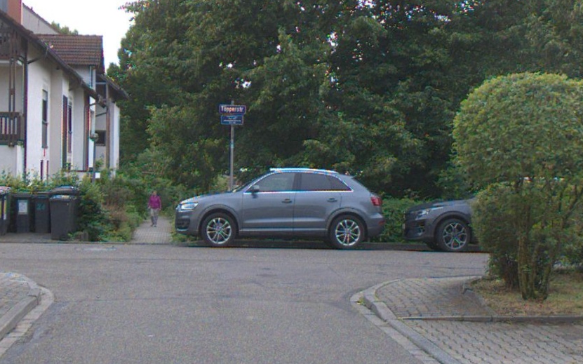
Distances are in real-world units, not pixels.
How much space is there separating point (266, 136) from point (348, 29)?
3.49 metres

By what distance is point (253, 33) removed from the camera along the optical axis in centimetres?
2627

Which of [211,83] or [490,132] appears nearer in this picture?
[490,132]

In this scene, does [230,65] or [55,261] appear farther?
[230,65]

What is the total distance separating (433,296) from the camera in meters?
13.8

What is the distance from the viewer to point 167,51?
93.7 feet

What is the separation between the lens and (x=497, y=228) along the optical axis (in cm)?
1427

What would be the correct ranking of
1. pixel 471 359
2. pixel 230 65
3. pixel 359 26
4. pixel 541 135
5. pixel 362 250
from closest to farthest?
pixel 471 359
pixel 541 135
pixel 362 250
pixel 359 26
pixel 230 65

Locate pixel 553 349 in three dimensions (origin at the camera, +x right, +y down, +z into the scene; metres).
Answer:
(2.41, 1.47, 10.65)

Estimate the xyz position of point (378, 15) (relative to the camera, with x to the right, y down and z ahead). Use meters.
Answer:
(2.15, -3.96, 28.39)

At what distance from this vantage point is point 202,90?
94.9 feet

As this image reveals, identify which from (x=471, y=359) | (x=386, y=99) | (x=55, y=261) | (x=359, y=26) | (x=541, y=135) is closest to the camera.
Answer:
(x=471, y=359)

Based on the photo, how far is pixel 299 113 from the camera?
2615 centimetres

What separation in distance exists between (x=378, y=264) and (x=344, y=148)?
746cm

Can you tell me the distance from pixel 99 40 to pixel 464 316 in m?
54.0

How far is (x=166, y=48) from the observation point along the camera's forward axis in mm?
28752

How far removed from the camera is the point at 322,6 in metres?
26.0

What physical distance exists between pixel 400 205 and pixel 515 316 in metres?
13.2

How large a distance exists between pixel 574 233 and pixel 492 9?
14.0 m

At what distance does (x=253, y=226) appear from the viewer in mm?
22788

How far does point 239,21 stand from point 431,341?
54.5 ft

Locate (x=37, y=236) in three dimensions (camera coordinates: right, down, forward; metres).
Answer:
(-5.94, 1.21, 26.19)

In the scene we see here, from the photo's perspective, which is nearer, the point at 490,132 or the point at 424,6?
the point at 490,132
